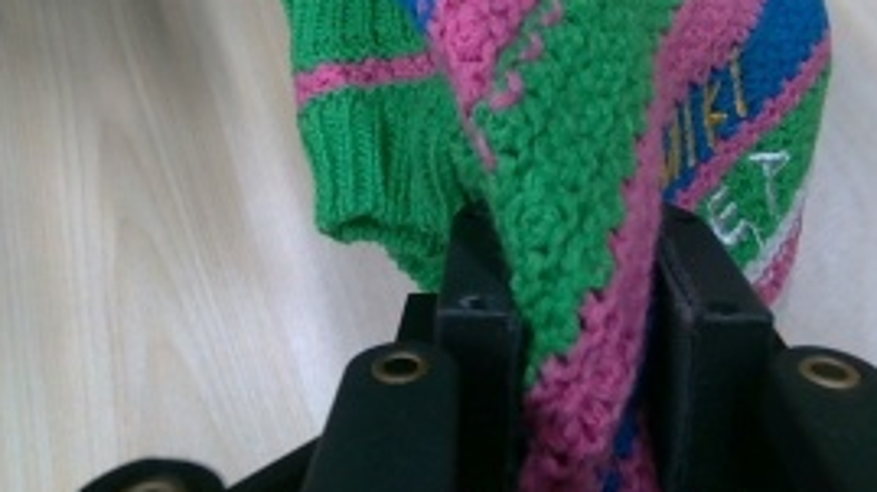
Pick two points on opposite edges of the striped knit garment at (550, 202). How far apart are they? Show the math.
Actual span ≈ 8.6 cm
Edge pixels: (317, 202), (803, 202)
Span in pixels = 803 − 317 = 486 px
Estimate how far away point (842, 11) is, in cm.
20.2
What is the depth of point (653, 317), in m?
0.083
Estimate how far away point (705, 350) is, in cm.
7.3
